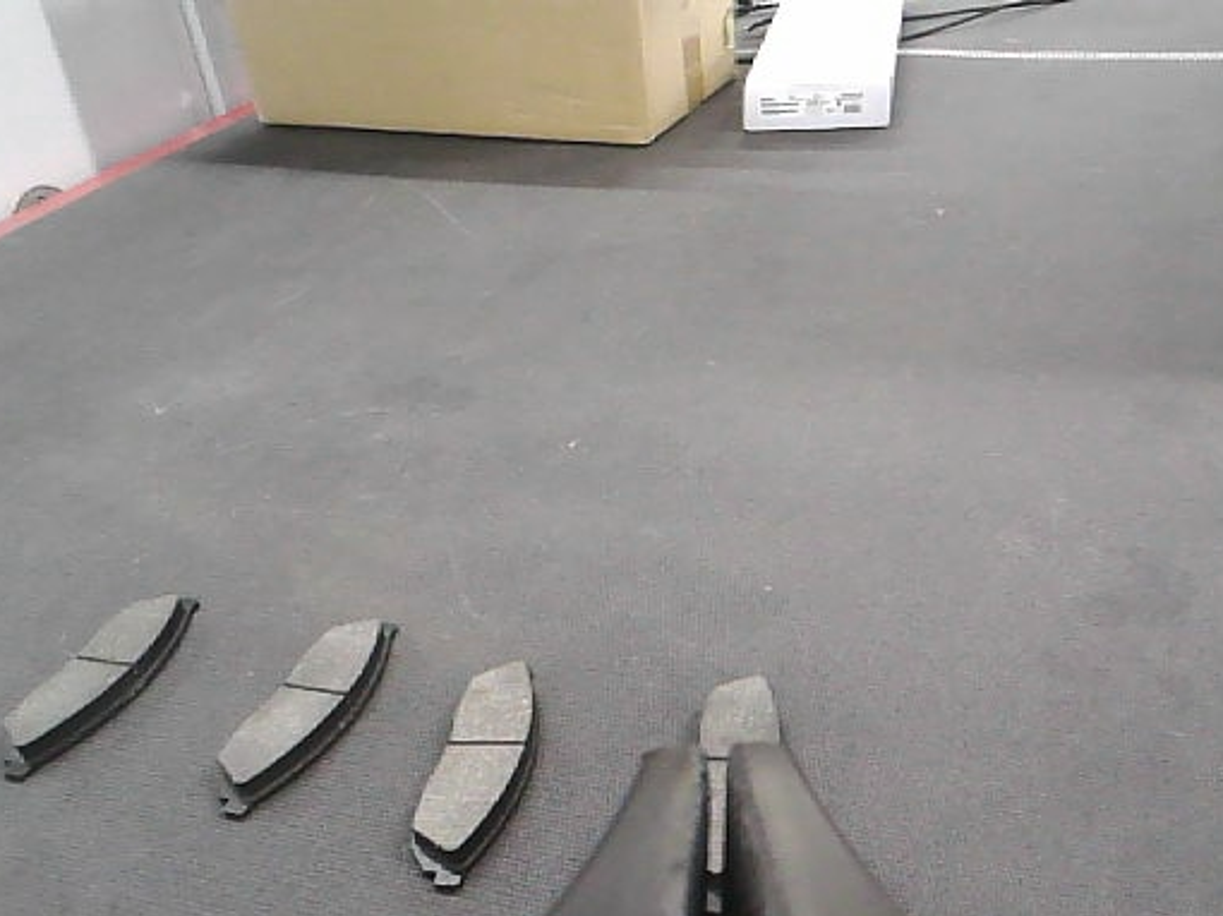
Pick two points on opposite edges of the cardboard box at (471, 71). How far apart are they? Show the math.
True span ≈ 50.3 cm
Edges: (250, 71), (732, 71)
Span in pixels = 732 - 250 = 482 px
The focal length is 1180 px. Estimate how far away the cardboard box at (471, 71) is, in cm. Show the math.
Distance = focal length · true span / span in pixels = 1180 · 50.3 / 482 = 123.1 cm
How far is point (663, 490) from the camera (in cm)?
64.2
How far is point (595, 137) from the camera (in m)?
1.150
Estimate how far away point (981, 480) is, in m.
0.627
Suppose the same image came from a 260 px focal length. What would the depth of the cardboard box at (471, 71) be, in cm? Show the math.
Distance = focal length · true span / span in pixels = 260 · 50.3 / 482 = 27.1 cm
